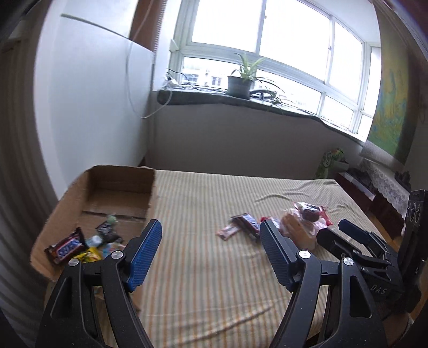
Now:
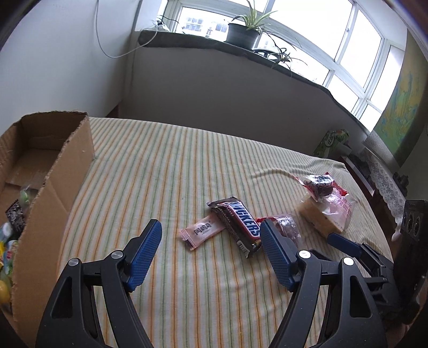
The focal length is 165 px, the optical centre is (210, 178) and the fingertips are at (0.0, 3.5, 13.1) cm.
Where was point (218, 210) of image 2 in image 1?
[237, 219]
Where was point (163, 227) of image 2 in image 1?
[208, 230]
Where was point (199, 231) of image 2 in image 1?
[228, 230]
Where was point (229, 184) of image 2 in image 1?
[242, 206]
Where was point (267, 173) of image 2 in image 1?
[266, 197]
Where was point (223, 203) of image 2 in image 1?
[239, 216]
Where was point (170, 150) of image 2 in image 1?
[204, 190]
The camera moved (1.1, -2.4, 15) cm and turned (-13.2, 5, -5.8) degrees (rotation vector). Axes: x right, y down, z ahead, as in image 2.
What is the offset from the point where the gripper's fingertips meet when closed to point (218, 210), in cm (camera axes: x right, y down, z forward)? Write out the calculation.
In image 1: (237, 219)
Lens distortion: small
With the camera's turn undone = (237, 219) rotated by (13.2, -5, 5.8) degrees = (220, 182)
Disparity in y = 182 - 210 = -28 px
Pixels from centre = 182 - 178 = 4 px
Depth = (focal length · move down - pixels from centre · move ahead) / disparity = (165 · (-2.4) - 4 · 15) / (-28) = (-396 - 60) / (-28) = -456 / (-28) = 16.3 cm
Right of the camera = (x - centre x) · depth / focal length = (218 - 210) · 16.3 / 165 = 0.8 cm
Down from the camera = (y - centre y) · depth / focal length = (210 - 178) · 16.3 / 165 = 3.2 cm
From the fingertips = (right, down, depth) - fingertips = (0.8, 3.2, 16.3) - (0.0, 3.5, 13.1) = (0.8, -0.3, 3.2) cm
Is that point where the fingertips would close? no
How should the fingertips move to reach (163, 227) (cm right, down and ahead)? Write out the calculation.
In image 1: (208, 230)
Lens distortion: small
With the camera's turn undone = (208, 230) rotated by (13.2, -5, 5.8) degrees = (191, 189)
Disparity in y = 189 - 227 = -38 px
Pixels from centre = 189 - 178 = 11 px
Depth = (focal length · move down - pixels from centre · move ahead) / disparity = (165 · (-2.4) - 11 · 15) / (-38) = (-396 - 165) / (-38) = -561 / (-38) = 14.8 cm
Right of the camera ≈ -4.5 cm
Down from the camera ≈ 4.7 cm
From the fingertips = (right, down, depth) - fingertips = (-4.5, 4.7, 14.8) - (0.0, 3.5, 13.1) = (-4.5, 1.2, 1.7) cm
Is that point where the fingertips would close? maybe
